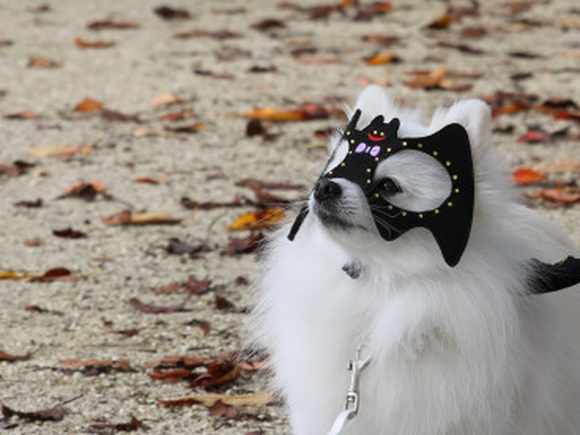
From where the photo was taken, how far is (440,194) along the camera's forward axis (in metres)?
2.74

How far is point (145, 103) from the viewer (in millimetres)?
7108

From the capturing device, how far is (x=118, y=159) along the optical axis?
6.33 meters

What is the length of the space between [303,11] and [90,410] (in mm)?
4902

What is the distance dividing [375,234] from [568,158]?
3626mm

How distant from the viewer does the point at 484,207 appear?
9.27 ft

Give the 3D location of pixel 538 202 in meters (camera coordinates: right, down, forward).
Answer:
(0.88, -0.05, 5.72)

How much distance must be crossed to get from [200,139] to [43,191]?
832 millimetres

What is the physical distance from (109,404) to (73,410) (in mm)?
95

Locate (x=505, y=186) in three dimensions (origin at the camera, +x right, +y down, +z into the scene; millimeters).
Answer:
(386, -55, 2899)

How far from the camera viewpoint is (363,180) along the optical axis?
2.74 metres

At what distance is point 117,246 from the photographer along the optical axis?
17.8 ft

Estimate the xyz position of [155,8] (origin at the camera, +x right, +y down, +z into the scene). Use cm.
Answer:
(-74, -114, 892)

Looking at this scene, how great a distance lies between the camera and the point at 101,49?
8054mm

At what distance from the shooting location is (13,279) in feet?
16.7

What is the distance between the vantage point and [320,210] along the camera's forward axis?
271 centimetres

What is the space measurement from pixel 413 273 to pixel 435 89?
4.44m
